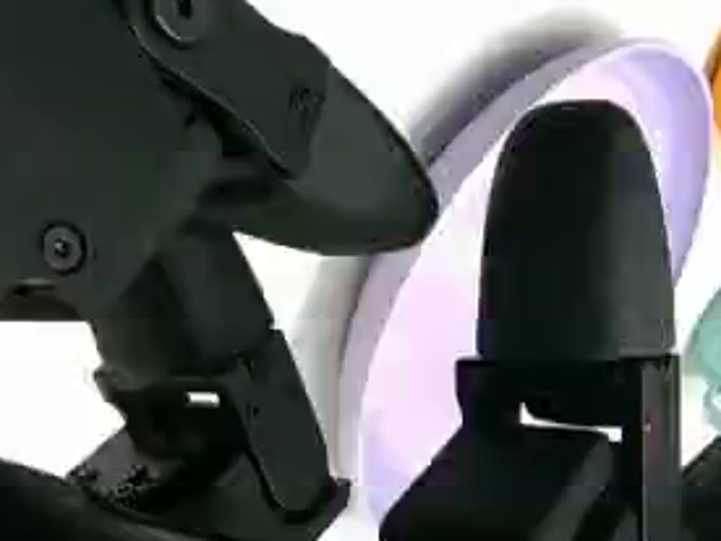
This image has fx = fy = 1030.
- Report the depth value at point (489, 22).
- 11.9 inches
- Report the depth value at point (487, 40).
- 12.0 inches
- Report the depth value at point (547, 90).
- 11.3 inches
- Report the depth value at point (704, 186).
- 15.8 inches
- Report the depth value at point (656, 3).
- 14.4 inches
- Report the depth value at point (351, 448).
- 12.1 inches
